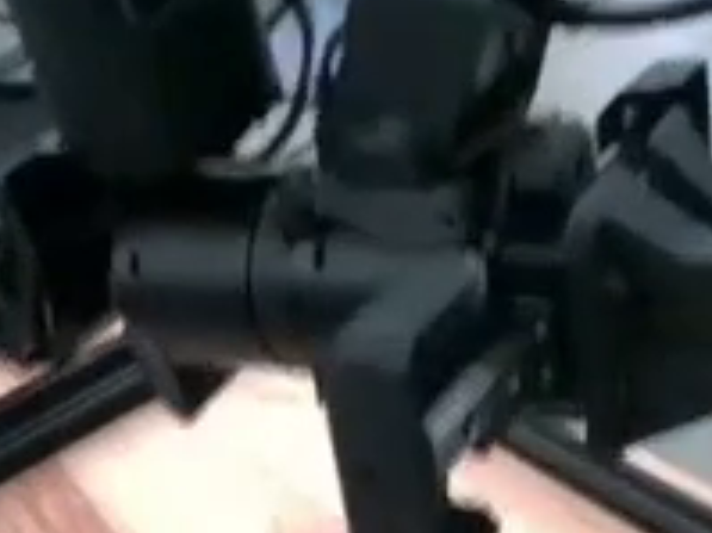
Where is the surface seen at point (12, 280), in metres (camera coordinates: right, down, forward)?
(-0.097, 0.004, 0.323)

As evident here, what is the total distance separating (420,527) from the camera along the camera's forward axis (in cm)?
20.9

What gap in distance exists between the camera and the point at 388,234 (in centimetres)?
26.9

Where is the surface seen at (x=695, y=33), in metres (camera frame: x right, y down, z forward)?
(0.971, -0.655, 3.551)

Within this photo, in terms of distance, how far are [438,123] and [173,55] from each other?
0.209 ft

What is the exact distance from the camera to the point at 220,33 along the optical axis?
282mm

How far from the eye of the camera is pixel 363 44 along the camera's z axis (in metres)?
0.265

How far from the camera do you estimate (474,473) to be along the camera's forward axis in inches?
24.60

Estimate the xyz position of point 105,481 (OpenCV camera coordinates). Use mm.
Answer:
(-156, 133, 703)

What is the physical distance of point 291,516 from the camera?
62.9 cm

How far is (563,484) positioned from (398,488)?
0.411 m

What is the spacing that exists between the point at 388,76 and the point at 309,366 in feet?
0.238

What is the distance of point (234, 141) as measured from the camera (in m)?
0.293

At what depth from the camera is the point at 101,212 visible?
0.320m

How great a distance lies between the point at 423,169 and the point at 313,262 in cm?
3.4

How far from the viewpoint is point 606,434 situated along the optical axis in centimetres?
25.6
